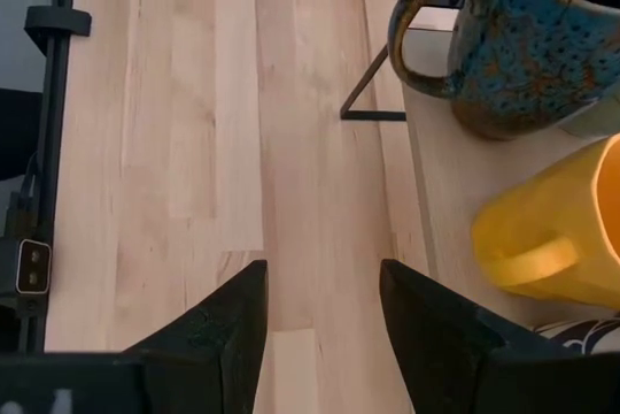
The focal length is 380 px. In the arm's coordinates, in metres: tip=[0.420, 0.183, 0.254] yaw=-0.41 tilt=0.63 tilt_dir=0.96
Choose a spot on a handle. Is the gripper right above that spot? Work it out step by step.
Handle: at (527, 268)
Spot straight below the gripper: (265, 296)
Gap right in the image: about 0.104 m
Gap up in the image: about 0.007 m
Image right, in the arm's axes = (cos(yaw), sin(yaw)) = (cos(-0.41), sin(-0.41)) = (0.917, -0.399)
Image up, in the arm's axes = (-sin(yaw), cos(yaw)) = (0.399, 0.917)
Move = gap right * image right + gap up * image up = 0.104 * (0.917, -0.399) + 0.007 * (0.399, 0.917) = (0.098, -0.035) m
New position = tip + move = (0.420, 0.183) + (0.098, -0.035) = (0.518, 0.148) m
Length of the move = sqrt(0.098^2 + (-0.035)^2) = 0.104 m
Lined up (within 0.02 m)? 0.104 >= 0.02, so no
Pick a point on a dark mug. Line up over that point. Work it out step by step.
Dark mug: at (542, 52)
Spot straight below the gripper: (265, 296)
Gap right in the image: about 0.118 m
Gap up in the image: about 0.112 m
Image right, in the arm's axes = (cos(yaw), sin(yaw)) = (cos(-0.41), sin(-0.41)) = (0.917, -0.399)
Image up, in the arm's axes = (-sin(yaw), cos(yaw)) = (0.399, 0.917)
Move = gap right * image right + gap up * image up = 0.118 * (0.917, -0.399) + 0.112 * (0.399, 0.917) = (0.153, 0.056) m
New position = tip + move = (0.420, 0.183) + (0.153, 0.056) = (0.573, 0.239) m
Length of the move = sqrt(0.153^2 + 0.056^2) = 0.163 m
Already lined up (within 0.02 m)? 0.163 >= 0.02, so no
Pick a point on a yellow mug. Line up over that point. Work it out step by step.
Yellow mug: at (567, 234)
Spot straight below the gripper: (265, 296)
Gap right in the image: about 0.124 m
Gap up in the image: about 0.023 m
Image right, in the arm's axes = (cos(yaw), sin(yaw)) = (cos(-0.41), sin(-0.41)) = (0.917, -0.399)
Image up, in the arm's axes = (-sin(yaw), cos(yaw)) = (0.399, 0.917)
Move = gap right * image right + gap up * image up = 0.124 * (0.917, -0.399) + 0.023 * (0.399, 0.917) = (0.123, -0.028) m
New position = tip + move = (0.420, 0.183) + (0.123, -0.028) = (0.543, 0.155) m
Length of the move = sqrt(0.123^2 + (-0.028)^2) = 0.126 m
Already lined up (within 0.02 m)? 0.126 >= 0.02, so no
